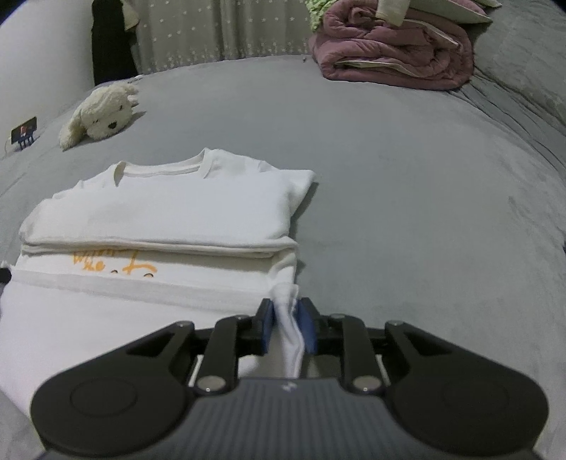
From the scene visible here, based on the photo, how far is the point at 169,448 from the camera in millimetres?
33

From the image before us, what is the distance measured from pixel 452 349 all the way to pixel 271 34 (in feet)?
7.991

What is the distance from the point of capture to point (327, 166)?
0.298 meters

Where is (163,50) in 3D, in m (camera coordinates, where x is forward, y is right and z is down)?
(1.704, -1.135, -1.757)

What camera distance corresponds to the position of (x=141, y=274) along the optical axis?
0.617 feet

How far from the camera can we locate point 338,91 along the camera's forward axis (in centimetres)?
55.6

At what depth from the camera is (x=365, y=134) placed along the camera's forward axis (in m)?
0.366

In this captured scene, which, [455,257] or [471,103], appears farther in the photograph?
[471,103]

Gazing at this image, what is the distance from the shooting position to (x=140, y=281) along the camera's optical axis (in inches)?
7.04

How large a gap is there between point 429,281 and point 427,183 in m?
0.145

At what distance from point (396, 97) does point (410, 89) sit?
0.493 feet

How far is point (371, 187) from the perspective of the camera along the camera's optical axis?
267 mm

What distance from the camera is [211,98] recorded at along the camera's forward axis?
550 millimetres

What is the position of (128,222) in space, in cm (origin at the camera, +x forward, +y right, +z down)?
(22.1, -15.5, -2.1)

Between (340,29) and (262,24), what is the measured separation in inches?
64.33

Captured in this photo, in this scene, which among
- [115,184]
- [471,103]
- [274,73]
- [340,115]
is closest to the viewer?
[115,184]

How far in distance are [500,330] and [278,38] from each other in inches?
94.98

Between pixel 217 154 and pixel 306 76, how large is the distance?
0.588 metres

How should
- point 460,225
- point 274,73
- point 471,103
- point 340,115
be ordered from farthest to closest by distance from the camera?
1. point 274,73
2. point 471,103
3. point 340,115
4. point 460,225

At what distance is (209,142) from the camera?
0.364 meters

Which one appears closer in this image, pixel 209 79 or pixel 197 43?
pixel 209 79

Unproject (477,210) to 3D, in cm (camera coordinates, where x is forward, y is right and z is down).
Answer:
(23.9, 21.2, -3.8)

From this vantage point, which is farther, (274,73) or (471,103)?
(274,73)
